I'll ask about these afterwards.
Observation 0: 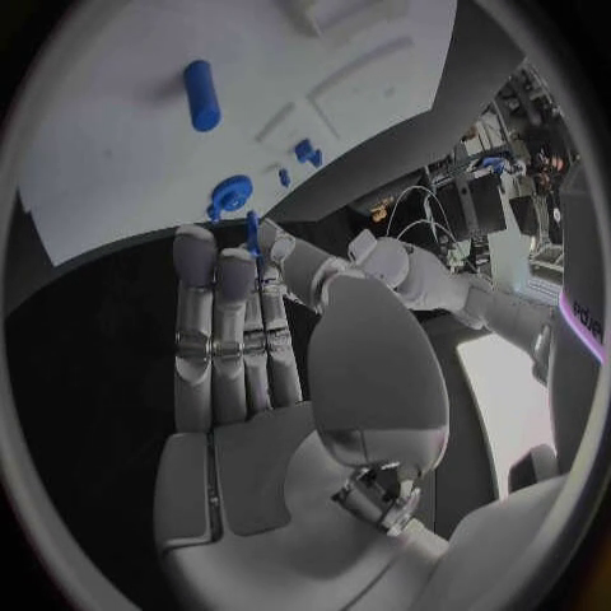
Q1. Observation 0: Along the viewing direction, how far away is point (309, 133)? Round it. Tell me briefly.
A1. It's about 17 centimetres away.

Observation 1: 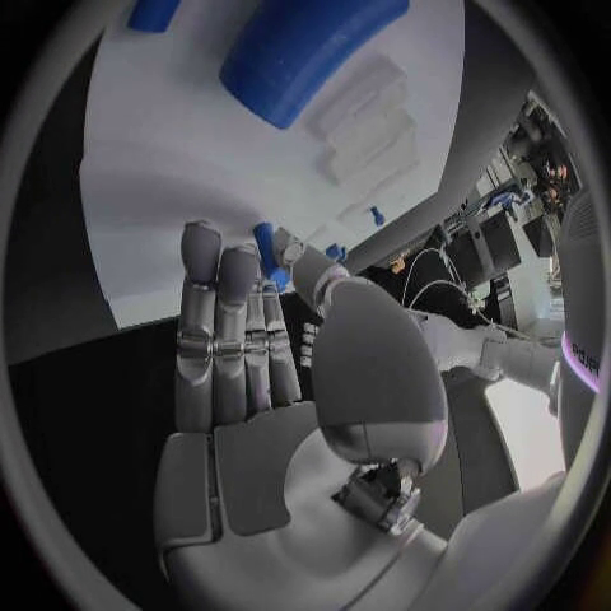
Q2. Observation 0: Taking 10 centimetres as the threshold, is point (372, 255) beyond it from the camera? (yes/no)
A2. Yes.

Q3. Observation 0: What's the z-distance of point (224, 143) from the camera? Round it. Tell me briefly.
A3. Point (224, 143) sits about 13 centimetres away.

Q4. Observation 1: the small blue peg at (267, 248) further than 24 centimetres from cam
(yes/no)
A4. No.

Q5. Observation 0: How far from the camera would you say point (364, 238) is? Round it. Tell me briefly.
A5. Estimated at 27 centimetres.

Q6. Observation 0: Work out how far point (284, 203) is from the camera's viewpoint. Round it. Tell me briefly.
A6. 39 centimetres, roughly.

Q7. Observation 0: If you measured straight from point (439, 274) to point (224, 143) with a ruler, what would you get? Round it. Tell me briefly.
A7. Looks like 40 centimetres.

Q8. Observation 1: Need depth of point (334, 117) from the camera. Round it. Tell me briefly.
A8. 8 centimetres.

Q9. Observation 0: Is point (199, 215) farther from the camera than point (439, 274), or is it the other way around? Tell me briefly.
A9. The more distant is point (439, 274).

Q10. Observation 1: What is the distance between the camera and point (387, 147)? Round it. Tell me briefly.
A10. Maybe 11 centimetres.

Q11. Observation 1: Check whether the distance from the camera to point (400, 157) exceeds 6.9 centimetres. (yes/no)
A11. Yes.

